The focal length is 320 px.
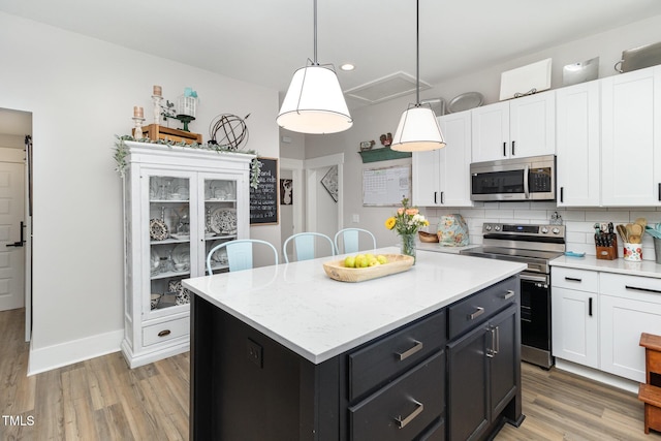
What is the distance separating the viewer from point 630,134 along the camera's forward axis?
2.36m

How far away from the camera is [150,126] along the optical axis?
2.78 m

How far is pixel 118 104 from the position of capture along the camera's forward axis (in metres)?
2.94

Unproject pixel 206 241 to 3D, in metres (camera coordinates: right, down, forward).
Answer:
(-1.20, 0.20, 3.12)

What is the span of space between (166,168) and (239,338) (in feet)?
6.50

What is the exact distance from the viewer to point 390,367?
3.69ft

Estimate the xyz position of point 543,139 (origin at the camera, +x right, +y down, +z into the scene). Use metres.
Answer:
(1.84, -0.69, 2.79)

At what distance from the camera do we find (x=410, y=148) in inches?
85.9

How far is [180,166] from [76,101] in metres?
0.99

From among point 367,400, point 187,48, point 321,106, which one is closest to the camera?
point 367,400

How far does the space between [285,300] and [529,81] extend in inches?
118

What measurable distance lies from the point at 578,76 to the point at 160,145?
350 centimetres

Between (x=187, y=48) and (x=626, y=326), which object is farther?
(x=187, y=48)

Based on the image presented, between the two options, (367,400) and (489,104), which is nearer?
(367,400)

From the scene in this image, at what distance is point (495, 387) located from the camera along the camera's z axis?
1.75 metres

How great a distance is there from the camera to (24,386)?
2.33m

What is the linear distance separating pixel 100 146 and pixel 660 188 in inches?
173

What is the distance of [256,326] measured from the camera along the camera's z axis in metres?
1.11

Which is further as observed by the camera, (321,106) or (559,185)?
(559,185)

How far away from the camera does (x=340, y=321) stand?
3.62 feet

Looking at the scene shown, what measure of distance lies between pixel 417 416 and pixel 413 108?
5.44ft

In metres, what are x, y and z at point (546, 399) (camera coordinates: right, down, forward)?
(1.48, 1.22, 2.21)

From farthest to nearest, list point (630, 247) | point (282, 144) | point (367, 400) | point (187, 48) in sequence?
point (282, 144), point (187, 48), point (630, 247), point (367, 400)
